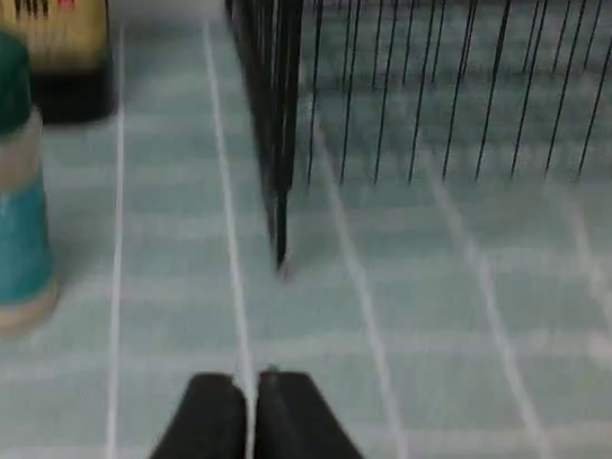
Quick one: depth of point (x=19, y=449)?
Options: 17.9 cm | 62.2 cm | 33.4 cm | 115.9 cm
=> 33.4 cm
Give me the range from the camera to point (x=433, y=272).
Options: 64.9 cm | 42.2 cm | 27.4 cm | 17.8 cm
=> 42.2 cm
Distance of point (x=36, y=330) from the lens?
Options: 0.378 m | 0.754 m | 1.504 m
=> 0.378 m
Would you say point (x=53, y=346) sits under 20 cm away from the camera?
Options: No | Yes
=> No
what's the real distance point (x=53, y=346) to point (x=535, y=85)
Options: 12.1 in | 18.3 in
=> 12.1 in
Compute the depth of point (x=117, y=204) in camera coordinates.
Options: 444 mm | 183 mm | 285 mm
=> 444 mm
